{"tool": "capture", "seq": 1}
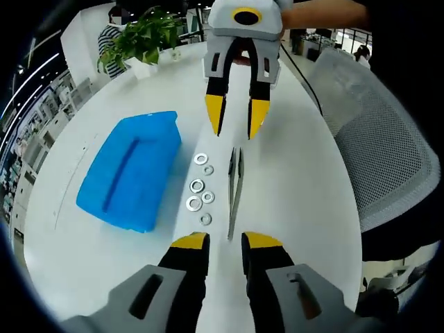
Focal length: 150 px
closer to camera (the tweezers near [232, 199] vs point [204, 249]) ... point [204, 249]
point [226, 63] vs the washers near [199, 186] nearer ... point [226, 63]
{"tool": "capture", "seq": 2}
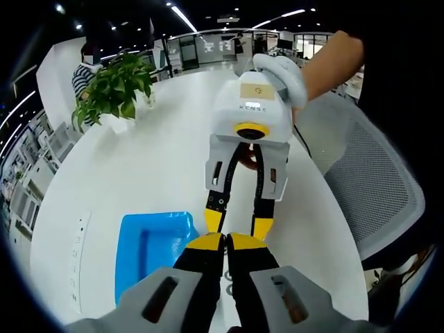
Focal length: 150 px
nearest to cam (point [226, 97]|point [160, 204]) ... point [226, 97]
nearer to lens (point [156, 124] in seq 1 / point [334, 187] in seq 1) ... point [334, 187] in seq 1
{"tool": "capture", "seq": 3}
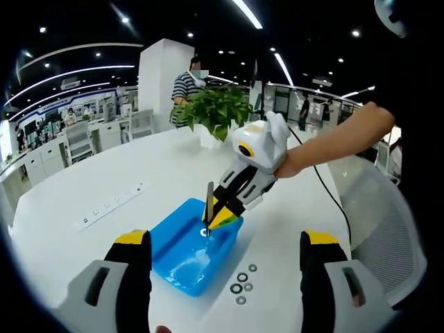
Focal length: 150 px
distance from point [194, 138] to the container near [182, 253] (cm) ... 82.1
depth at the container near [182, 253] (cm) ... 22.3
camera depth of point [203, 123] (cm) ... 60.6
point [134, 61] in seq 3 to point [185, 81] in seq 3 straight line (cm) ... 381.8
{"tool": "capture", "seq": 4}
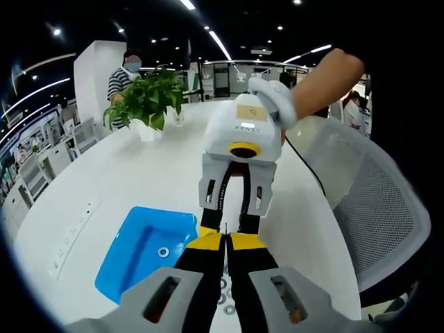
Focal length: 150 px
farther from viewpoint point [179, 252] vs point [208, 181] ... point [179, 252]
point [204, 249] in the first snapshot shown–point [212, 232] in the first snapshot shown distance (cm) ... 6.6
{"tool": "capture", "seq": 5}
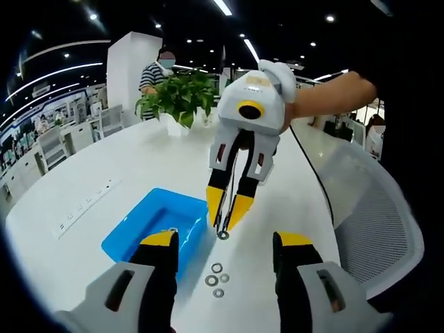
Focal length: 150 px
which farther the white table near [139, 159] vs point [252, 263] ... white table near [139, 159]
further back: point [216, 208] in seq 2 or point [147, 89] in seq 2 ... point [147, 89] in seq 2
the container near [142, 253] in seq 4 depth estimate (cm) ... 18.6
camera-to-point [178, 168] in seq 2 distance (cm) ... 32.7
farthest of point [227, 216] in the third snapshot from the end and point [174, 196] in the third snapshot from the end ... point [174, 196] in the third snapshot from the end
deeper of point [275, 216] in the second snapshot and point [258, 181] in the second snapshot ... point [275, 216] in the second snapshot
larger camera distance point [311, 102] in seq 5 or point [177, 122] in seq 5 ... point [177, 122] in seq 5
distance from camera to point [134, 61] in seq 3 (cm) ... 295.5
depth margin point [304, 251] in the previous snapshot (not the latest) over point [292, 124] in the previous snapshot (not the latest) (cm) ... 6.5
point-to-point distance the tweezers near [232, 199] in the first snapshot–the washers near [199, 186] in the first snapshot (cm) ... 4.6
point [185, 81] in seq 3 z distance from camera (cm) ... 122.6
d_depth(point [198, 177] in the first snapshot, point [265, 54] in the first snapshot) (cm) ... 6.3
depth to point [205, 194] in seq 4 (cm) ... 16.6
